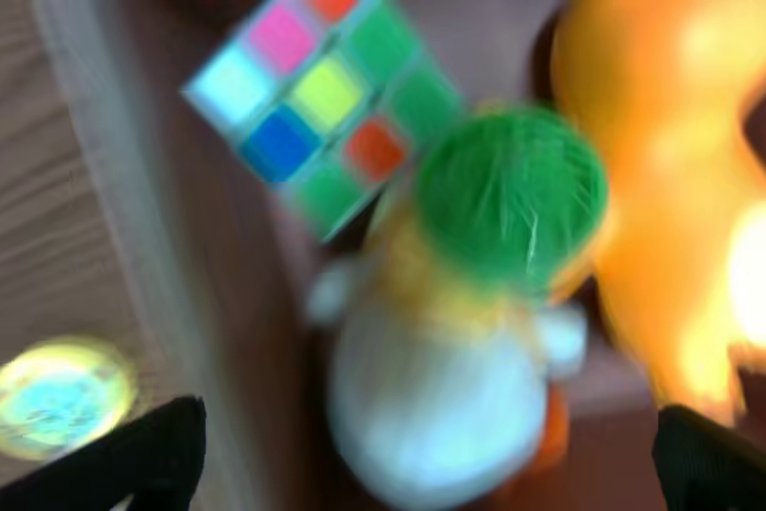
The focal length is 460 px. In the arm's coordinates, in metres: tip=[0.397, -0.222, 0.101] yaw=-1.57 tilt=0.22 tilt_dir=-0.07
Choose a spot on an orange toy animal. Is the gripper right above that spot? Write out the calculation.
Orange toy animal: pixel (665, 64)
Where the gripper would land: (427, 340)
Gap right in the picture: about 0.062 m
Gap up in the picture: about 0.077 m
Picture right, in the arm's axes = (cos(yaw), sin(yaw)) = (cos(-1.57), sin(-1.57)) = (0.001, -1.000)
Picture up, in the arm's axes = (-sin(yaw), cos(yaw)) = (1.000, 0.001)
Move = gap right * picture right + gap up * picture up = 0.062 * (0.001, -1.000) + 0.077 * (1.000, 0.001) = (0.077, -0.062) m
New position = tip + move = (0.397, -0.222) + (0.077, -0.062) = (0.474, -0.284) m
Distance to move = sqrt(0.077^2 + (-0.062)^2) = 0.099 m
Lined up (within 0.02 m)? 0.099 >= 0.02, so no
